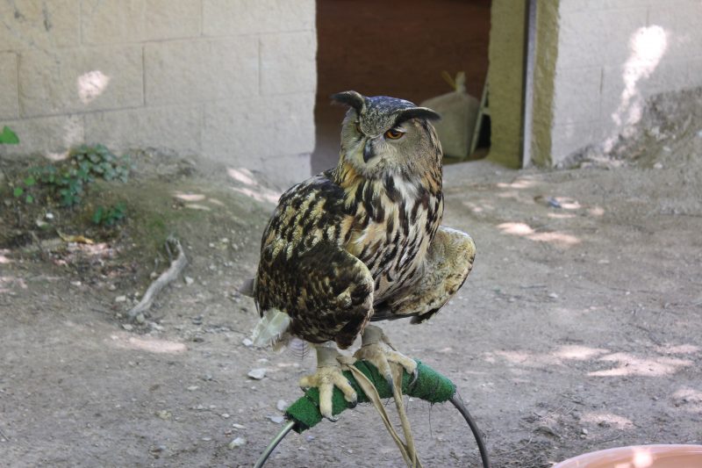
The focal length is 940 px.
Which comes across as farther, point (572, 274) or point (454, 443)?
point (572, 274)

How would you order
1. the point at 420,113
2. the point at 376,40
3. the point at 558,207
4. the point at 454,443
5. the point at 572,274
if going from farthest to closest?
the point at 376,40, the point at 558,207, the point at 572,274, the point at 454,443, the point at 420,113

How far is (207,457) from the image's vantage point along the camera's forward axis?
12.2ft

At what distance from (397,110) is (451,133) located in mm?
5539

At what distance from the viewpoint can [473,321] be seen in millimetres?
5035

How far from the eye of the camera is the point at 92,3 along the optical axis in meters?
5.58

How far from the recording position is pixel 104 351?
14.5 ft

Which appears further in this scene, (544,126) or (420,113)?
(544,126)

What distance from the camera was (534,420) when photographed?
4.06 m

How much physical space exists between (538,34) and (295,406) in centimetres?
522

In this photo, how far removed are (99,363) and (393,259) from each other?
198 cm

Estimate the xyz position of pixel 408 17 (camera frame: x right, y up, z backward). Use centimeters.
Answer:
(88, 332, -1437)

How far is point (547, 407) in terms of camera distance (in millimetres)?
4160

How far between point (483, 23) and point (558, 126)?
263 inches

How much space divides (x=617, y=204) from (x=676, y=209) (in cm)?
41

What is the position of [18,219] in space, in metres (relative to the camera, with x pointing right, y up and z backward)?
(-1.89, 0.08, -5.34)

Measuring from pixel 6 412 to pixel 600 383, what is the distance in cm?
264

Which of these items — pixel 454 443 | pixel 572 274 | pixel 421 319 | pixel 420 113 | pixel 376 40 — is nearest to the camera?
pixel 420 113

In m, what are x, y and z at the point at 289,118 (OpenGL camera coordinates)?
(-0.42, 0.79, -6.41)

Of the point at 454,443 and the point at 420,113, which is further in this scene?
the point at 454,443

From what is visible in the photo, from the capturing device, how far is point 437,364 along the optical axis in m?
4.53

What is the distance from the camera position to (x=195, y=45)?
234 inches

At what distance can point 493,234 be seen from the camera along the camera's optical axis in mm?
6219
